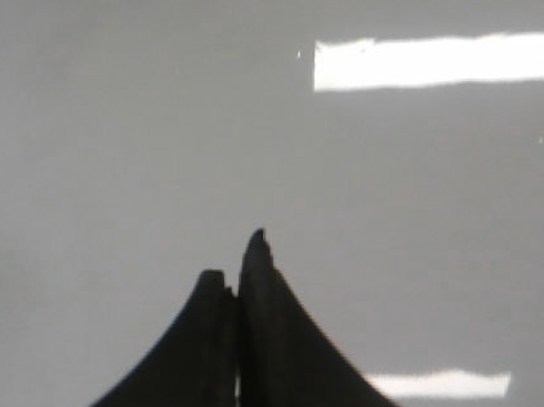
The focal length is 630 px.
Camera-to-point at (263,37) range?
Approximately 52.4 cm.

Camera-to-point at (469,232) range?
Approximately 48.7 cm.

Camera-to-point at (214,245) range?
Approximately 47.9 cm.

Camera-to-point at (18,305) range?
Approximately 46.0 cm.

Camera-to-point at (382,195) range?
Approximately 49.2 cm.

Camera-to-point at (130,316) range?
Approximately 46.0 cm.

